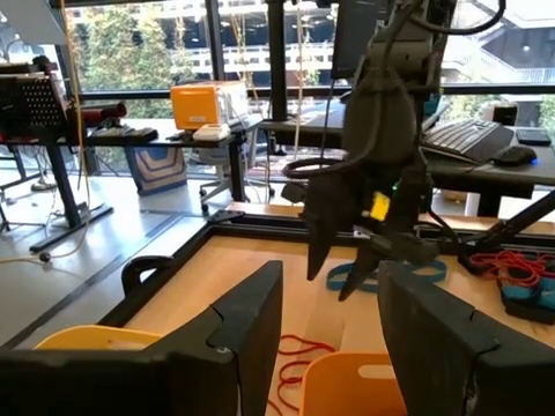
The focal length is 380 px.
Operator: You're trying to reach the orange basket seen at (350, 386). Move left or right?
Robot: Right
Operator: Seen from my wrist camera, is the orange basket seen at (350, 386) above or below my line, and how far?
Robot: 20.6 cm down
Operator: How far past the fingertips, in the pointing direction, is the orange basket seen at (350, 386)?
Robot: Approximately 16.4 cm
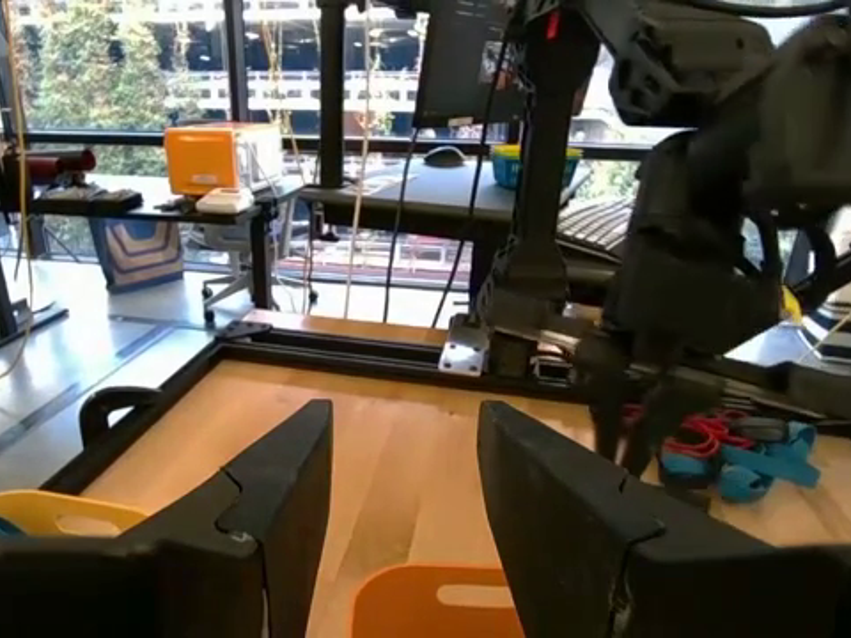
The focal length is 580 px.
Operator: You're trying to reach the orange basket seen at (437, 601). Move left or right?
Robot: Right
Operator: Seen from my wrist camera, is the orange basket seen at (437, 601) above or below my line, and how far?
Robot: 20.1 cm down
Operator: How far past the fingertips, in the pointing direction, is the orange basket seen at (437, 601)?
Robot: Approximately 15.3 cm
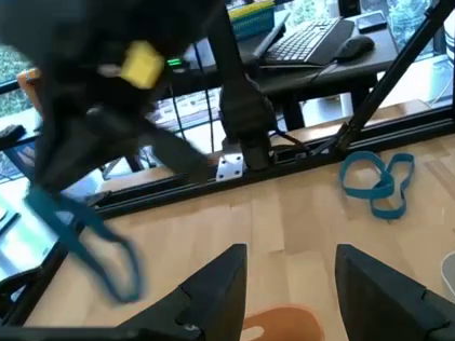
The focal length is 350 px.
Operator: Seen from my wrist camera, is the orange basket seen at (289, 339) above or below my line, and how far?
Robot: 16.5 cm down
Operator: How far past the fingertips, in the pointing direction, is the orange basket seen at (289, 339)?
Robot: Approximately 14.8 cm
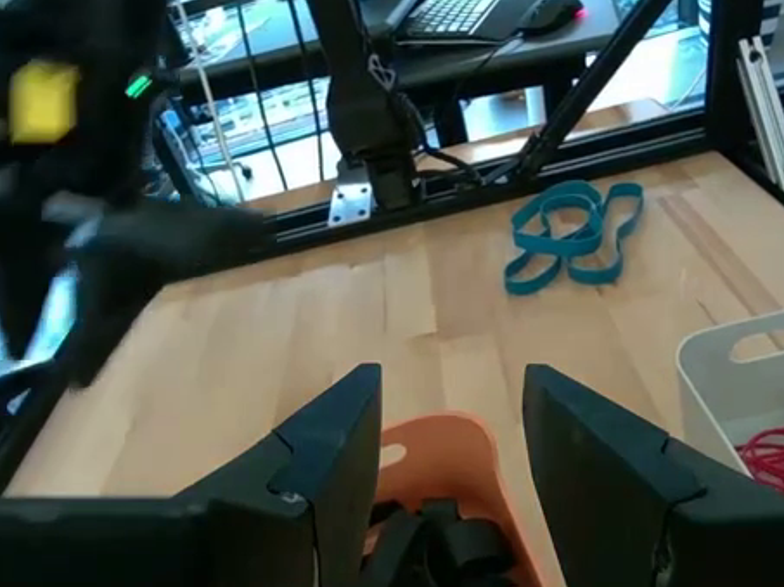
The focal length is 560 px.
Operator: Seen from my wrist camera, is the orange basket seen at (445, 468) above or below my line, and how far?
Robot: 15.1 cm down
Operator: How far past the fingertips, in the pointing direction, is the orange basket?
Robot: Approximately 17.1 cm
